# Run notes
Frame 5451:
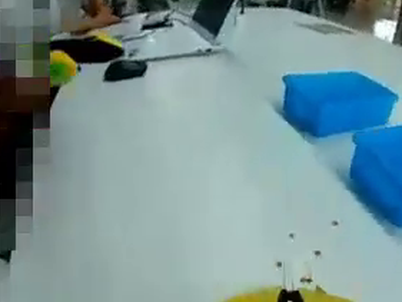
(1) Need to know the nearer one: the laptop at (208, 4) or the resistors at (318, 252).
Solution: resistors
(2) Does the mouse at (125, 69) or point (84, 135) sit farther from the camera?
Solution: mouse at (125, 69)
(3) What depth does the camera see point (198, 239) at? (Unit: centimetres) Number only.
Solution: 28.9
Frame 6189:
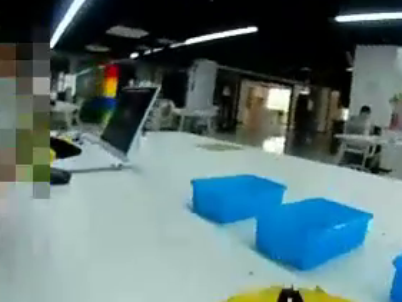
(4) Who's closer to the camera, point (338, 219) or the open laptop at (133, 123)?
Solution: point (338, 219)
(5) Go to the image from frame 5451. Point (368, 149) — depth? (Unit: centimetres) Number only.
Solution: 29.9
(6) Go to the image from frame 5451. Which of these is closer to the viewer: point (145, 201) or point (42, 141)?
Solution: point (145, 201)
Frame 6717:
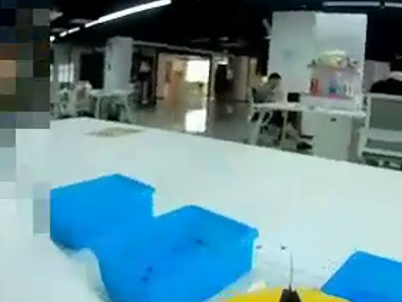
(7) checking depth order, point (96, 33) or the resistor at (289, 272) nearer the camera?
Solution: resistor at (289, 272)
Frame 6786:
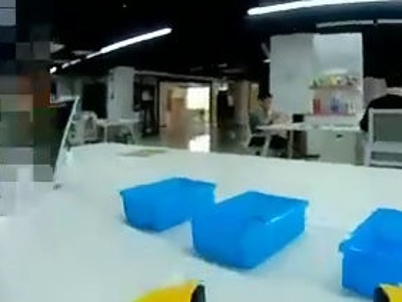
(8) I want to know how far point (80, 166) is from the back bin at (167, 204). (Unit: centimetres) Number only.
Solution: 78.4
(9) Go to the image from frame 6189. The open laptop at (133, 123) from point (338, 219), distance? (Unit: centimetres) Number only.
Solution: 69.6
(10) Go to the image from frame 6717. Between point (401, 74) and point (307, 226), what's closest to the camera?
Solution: point (307, 226)
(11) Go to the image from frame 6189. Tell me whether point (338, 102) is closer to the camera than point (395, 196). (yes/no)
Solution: no
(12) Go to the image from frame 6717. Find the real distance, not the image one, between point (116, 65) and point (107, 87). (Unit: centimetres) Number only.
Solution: 41.6
